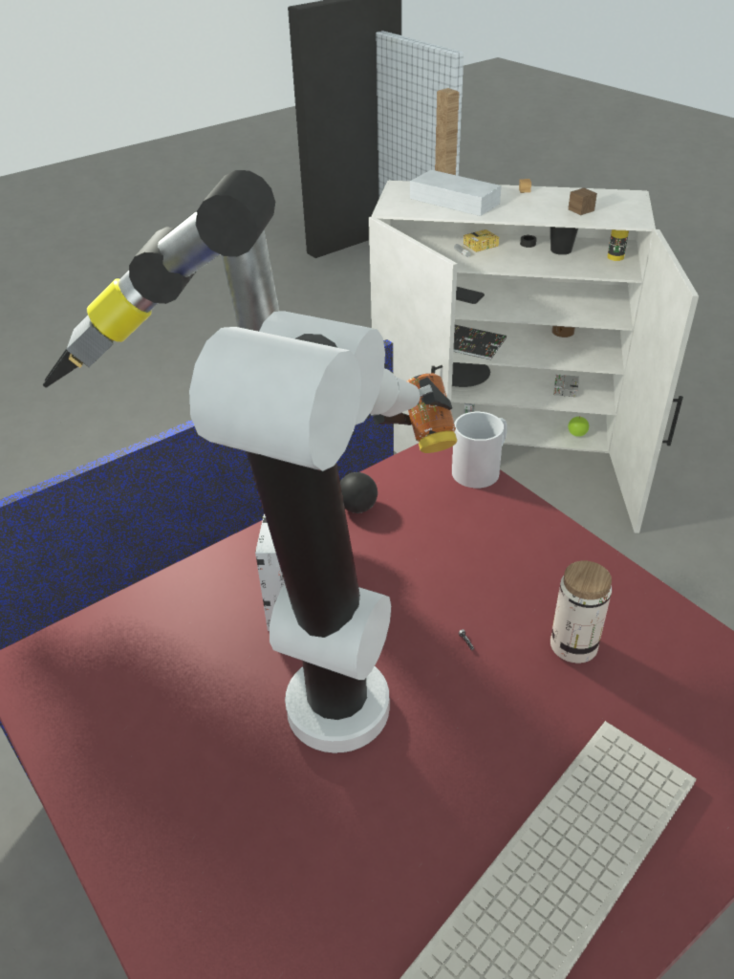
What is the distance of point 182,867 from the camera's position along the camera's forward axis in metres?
1.003

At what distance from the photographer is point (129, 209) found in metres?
4.372

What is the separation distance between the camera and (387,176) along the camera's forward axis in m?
3.785

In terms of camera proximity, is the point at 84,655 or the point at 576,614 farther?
the point at 84,655

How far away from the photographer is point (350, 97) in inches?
139.29

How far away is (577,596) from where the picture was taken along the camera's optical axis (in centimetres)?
113.2

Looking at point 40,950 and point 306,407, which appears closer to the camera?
point 306,407

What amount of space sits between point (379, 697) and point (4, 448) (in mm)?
2104

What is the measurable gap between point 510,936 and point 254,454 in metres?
0.605

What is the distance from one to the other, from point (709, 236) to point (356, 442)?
2903 millimetres

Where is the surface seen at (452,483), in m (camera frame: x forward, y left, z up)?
(1.539, -0.158, 0.011)

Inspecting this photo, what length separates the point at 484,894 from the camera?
3.124 feet

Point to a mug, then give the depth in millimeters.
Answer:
[475,454], 1478 millimeters

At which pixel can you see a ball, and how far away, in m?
(358, 492), 1.434 m

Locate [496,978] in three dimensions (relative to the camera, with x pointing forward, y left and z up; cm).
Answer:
(88.5, -13.7, -51.8)

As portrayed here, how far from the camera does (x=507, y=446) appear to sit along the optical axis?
272.8 cm

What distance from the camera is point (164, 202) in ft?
14.569

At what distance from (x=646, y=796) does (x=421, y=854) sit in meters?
0.289

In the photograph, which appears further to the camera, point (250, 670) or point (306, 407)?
point (250, 670)
